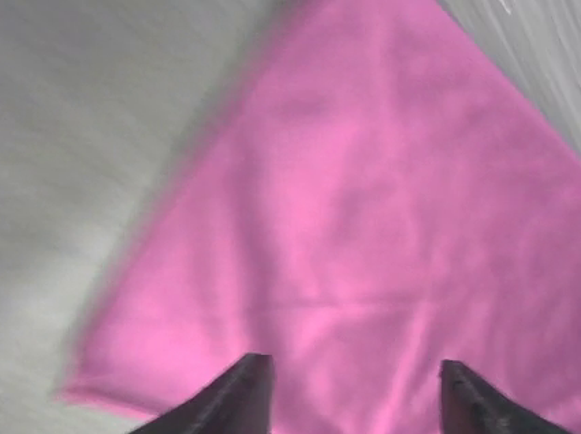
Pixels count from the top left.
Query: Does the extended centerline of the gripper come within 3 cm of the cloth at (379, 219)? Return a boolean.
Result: False
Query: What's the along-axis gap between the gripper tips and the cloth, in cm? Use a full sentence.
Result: The fingertips would draw even with the cloth after a forward move of 12.9 cm.
